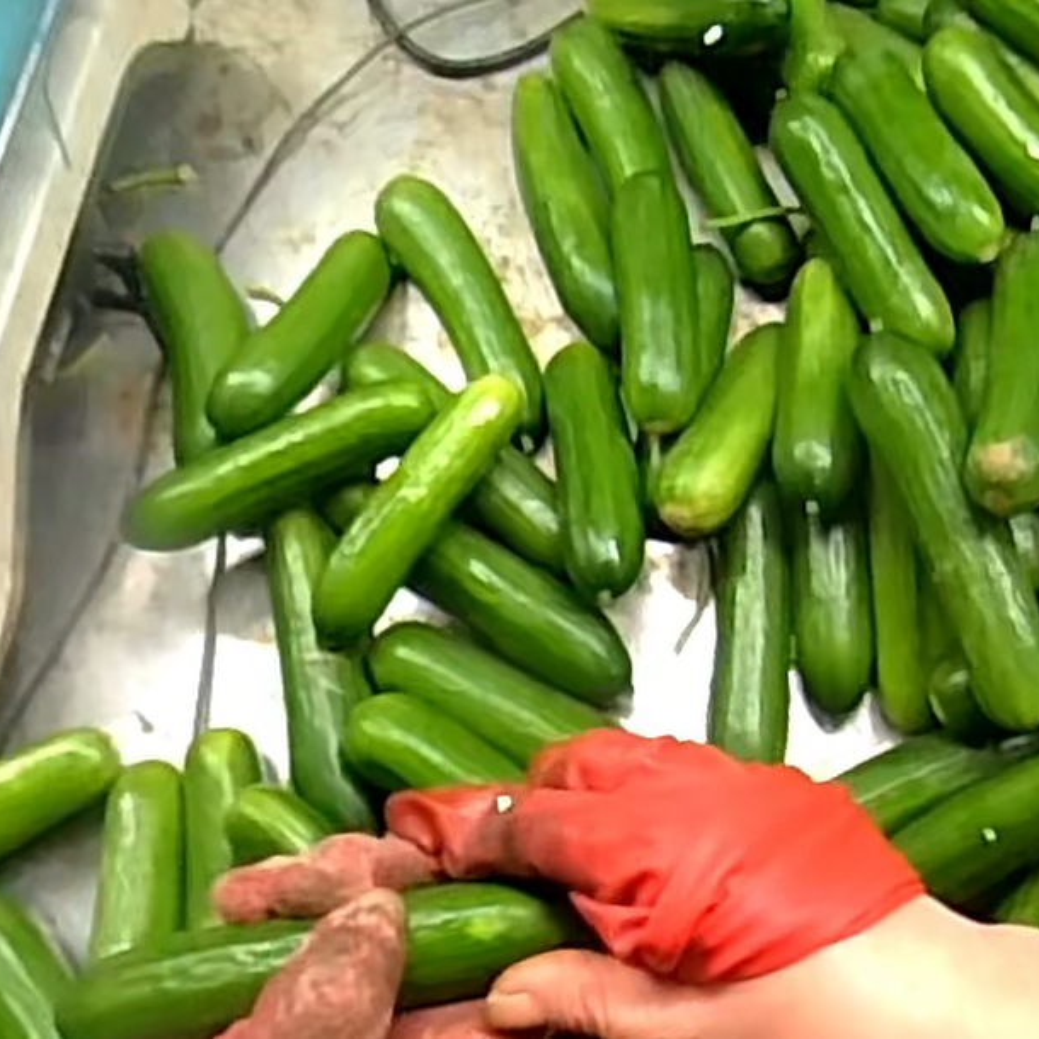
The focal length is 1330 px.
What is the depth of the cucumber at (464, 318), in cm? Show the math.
Edges: (390, 180), (540, 426)
True size ≈ 11.8 cm
Size in the image = √((540 - 390)² + (426 - 180)²) = 288 px
Distance = focal length × true size / size in the image = 1330 × 11.8 / 288 = 54.5 cm
